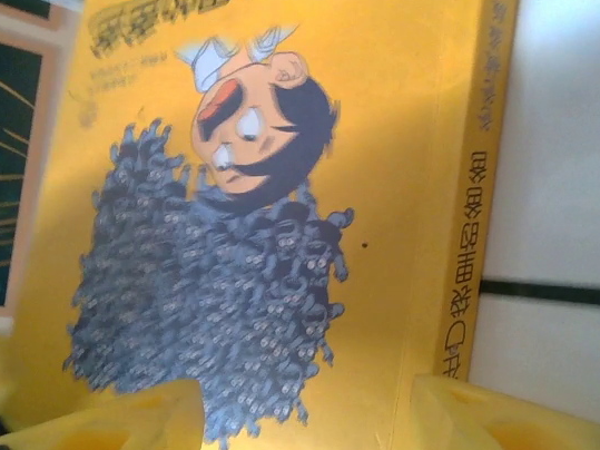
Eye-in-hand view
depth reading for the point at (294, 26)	12.3 cm
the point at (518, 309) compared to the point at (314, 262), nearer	the point at (518, 309)
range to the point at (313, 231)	11.2 cm
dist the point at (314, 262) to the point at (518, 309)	4.7 cm
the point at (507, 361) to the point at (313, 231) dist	5.3 cm
